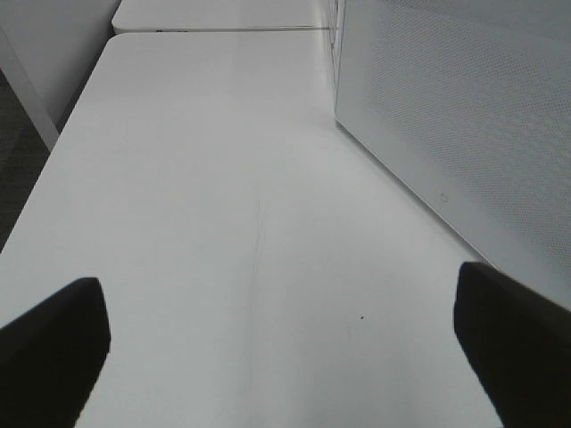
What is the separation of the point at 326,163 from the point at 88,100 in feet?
1.096

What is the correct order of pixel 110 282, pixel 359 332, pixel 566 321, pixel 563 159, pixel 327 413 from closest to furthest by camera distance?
pixel 566 321 < pixel 563 159 < pixel 327 413 < pixel 359 332 < pixel 110 282

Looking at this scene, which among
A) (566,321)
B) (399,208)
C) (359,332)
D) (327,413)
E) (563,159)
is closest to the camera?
(566,321)

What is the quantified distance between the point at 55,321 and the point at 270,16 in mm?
708

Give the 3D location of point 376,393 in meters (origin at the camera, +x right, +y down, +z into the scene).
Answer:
(0.072, 0.153, 0.342)

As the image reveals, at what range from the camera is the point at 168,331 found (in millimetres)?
379

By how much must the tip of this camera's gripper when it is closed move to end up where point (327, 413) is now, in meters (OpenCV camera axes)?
(0.033, 0.133, 0.213)

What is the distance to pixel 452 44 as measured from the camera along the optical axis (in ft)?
1.114

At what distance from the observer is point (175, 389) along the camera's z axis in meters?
0.348

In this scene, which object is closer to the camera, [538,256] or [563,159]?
[563,159]

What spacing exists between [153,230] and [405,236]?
10.00 inches

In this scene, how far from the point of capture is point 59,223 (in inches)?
18.02

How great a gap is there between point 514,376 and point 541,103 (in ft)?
0.834

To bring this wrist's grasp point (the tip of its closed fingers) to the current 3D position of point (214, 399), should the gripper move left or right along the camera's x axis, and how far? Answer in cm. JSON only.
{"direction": "left", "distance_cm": 5.3}

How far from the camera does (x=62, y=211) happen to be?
0.468 m

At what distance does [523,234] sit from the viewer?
1.170 ft

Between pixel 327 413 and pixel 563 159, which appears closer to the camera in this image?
pixel 563 159

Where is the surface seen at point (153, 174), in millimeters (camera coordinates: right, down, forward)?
(-147, -23, 500)

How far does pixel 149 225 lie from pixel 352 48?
0.277 metres

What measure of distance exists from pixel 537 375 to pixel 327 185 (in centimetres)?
39.9

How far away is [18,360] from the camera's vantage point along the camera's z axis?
0.083m

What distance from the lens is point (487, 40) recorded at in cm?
31.2

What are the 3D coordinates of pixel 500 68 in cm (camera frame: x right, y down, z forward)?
(15.2, -8.9, 31.3)

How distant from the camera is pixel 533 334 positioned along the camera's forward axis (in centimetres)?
8.9

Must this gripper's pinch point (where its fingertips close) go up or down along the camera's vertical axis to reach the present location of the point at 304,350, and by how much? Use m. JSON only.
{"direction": "down", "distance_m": 0.097}

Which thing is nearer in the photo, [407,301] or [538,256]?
[538,256]

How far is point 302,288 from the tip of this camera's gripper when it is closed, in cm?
28.7
